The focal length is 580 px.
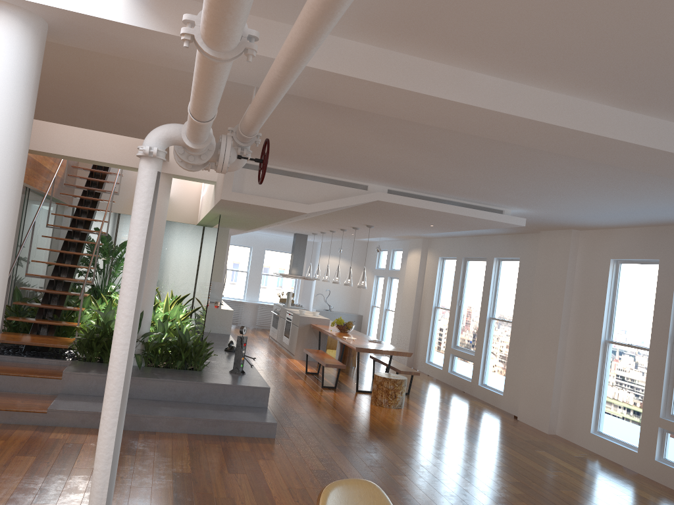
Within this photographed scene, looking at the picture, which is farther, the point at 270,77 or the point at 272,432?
the point at 272,432

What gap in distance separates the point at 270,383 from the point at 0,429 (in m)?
4.05

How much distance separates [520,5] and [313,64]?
958 millimetres

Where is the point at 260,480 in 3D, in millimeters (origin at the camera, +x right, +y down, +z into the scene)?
(-603, 1792, 4587)

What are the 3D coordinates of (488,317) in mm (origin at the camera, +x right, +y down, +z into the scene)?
(2504, 1086, 9677)

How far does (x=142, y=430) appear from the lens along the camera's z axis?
214 inches

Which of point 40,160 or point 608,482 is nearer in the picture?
point 608,482

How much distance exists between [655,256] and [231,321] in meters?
6.89

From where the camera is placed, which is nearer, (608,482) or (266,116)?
(266,116)

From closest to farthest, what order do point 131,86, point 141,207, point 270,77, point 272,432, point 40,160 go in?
point 270,77
point 141,207
point 131,86
point 272,432
point 40,160

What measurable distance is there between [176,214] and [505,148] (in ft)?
26.0

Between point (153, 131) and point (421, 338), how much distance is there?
32.1 ft

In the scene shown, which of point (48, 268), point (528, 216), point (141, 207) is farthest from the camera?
point (48, 268)

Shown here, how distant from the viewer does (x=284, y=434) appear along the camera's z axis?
5.93 metres

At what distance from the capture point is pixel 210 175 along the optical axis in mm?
6787

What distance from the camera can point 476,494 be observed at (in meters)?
4.93

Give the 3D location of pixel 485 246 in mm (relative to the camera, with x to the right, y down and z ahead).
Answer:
(2551, -107, 10032)

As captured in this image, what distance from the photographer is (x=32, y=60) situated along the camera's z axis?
8.40ft

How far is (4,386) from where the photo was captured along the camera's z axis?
5641mm

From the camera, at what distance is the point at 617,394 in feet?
22.4

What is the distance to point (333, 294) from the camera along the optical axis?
15.8 meters

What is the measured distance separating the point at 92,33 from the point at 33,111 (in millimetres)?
448

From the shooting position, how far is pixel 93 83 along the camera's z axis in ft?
12.5
